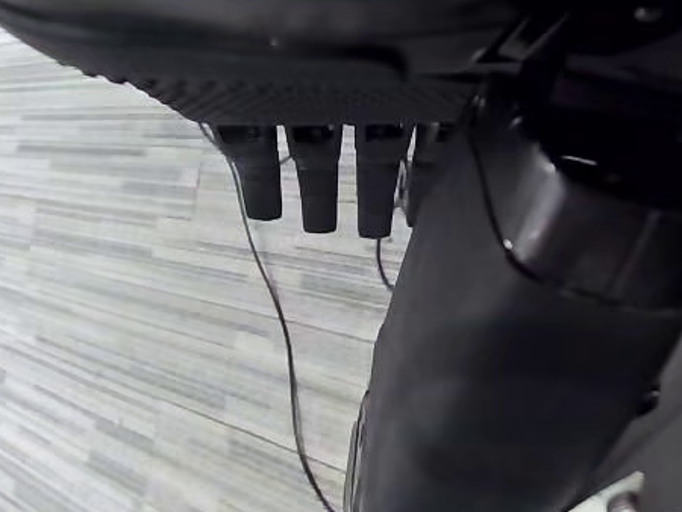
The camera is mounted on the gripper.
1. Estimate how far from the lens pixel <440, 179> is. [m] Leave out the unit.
0.074
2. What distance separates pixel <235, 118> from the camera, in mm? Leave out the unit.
86
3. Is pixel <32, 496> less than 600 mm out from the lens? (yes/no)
no
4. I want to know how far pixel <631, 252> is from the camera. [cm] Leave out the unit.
5.2
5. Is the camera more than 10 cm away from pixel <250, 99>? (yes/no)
no
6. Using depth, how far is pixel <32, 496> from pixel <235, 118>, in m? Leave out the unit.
1.268
